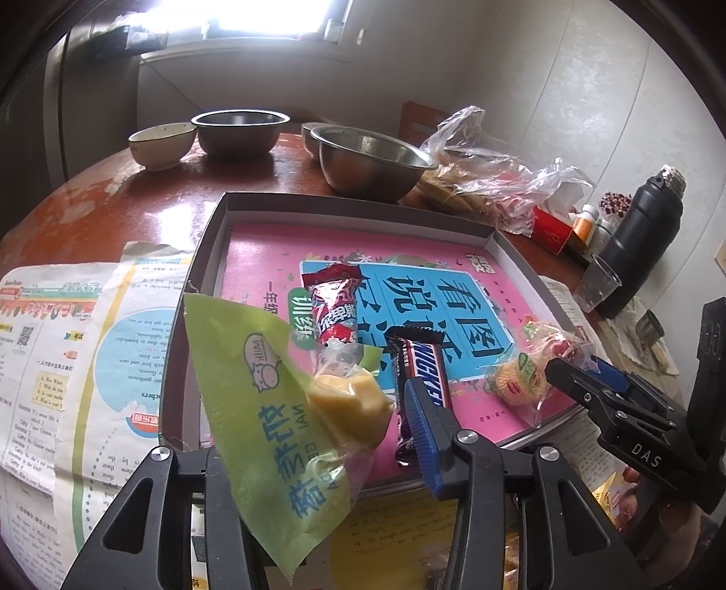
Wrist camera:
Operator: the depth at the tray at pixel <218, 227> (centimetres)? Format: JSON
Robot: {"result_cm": 19.2}
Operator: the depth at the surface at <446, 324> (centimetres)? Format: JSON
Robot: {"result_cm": 20.4}
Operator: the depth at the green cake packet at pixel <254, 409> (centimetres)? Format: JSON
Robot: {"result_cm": 7.0}
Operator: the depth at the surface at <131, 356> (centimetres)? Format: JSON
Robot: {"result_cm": 12.7}
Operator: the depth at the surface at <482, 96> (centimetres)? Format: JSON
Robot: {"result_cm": 92.9}
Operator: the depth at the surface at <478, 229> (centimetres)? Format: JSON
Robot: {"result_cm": 29.7}
